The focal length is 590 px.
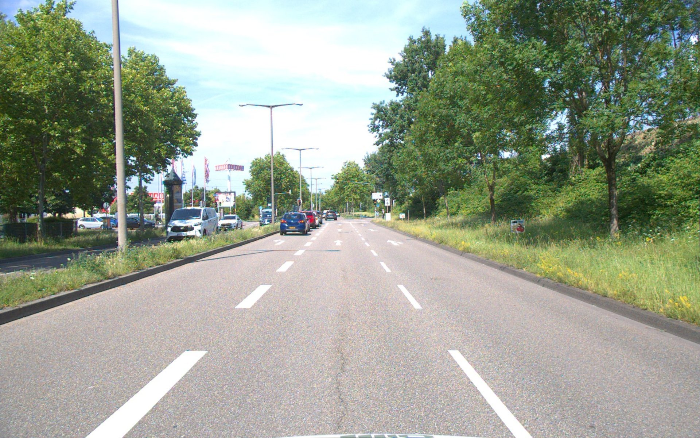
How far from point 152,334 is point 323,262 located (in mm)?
10832

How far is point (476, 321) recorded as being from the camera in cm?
856

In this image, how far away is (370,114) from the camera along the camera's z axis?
7065 centimetres

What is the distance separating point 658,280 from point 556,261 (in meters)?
4.27

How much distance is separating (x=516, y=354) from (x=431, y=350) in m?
0.93

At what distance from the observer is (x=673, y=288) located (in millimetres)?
8691

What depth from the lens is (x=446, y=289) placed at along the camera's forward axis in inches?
471

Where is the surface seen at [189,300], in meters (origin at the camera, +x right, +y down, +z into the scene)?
(-2.95, 1.43, 10.42)

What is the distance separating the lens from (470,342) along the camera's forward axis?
23.3ft

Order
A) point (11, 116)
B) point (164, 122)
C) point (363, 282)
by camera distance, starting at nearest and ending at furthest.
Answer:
point (363, 282) → point (11, 116) → point (164, 122)

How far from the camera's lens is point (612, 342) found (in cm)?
717

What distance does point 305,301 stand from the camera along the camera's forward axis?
1036 cm

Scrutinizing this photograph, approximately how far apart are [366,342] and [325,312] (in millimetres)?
2242

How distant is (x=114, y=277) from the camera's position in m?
12.4

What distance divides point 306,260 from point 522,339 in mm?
12651

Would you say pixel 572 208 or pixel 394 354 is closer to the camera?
pixel 394 354

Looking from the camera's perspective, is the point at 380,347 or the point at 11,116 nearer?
the point at 380,347

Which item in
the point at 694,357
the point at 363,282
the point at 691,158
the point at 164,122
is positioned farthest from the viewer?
the point at 164,122

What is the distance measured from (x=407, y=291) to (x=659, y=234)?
1051 centimetres

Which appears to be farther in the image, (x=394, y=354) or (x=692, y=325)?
(x=692, y=325)

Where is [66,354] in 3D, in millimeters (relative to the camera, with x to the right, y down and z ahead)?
(-3144, 1446, 6406)

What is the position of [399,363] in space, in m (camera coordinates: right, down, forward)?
(0.45, 1.45, 6.08)

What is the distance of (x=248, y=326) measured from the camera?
806cm
